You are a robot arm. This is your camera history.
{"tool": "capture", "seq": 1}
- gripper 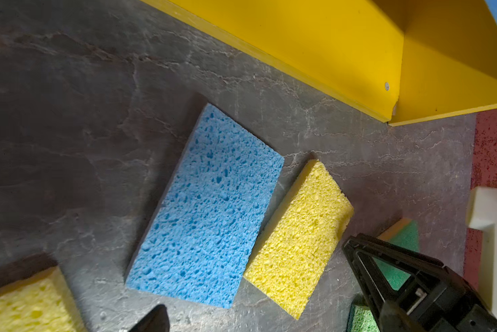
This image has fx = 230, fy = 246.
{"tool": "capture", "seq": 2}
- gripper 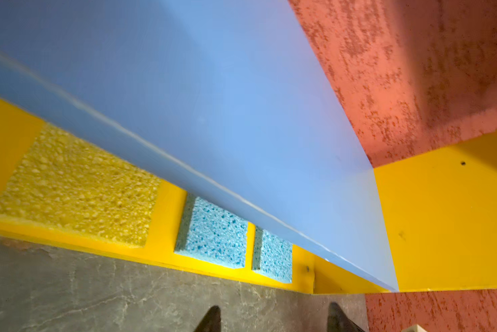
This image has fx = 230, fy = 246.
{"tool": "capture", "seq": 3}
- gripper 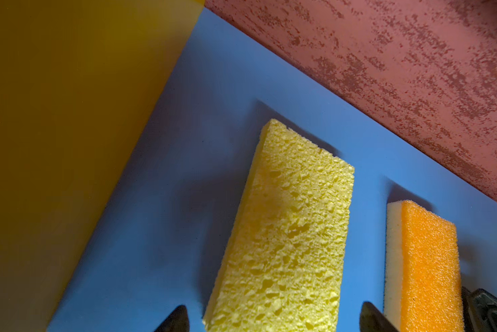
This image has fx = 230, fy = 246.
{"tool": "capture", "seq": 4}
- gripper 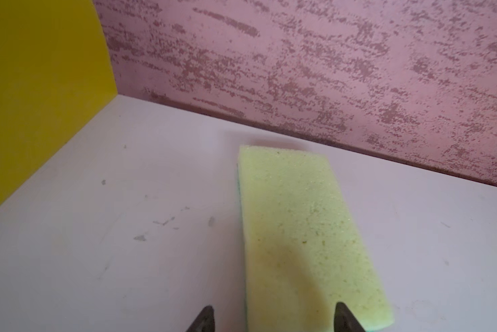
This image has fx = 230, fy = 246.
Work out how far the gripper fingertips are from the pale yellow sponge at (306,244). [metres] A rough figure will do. 0.04 meters
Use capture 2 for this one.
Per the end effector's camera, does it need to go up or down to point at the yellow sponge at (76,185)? up
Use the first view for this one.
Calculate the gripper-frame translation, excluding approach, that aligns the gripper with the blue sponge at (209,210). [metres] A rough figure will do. left 0.05 meters / up 0.00 meters
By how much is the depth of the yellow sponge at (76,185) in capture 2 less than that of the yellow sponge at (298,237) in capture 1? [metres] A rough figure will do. 0.07 meters
